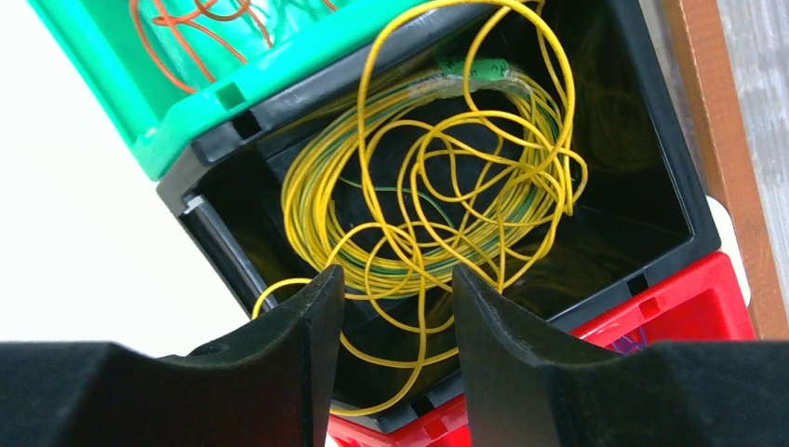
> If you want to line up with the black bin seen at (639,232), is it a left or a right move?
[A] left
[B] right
B
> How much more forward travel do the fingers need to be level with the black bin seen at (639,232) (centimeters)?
2 cm
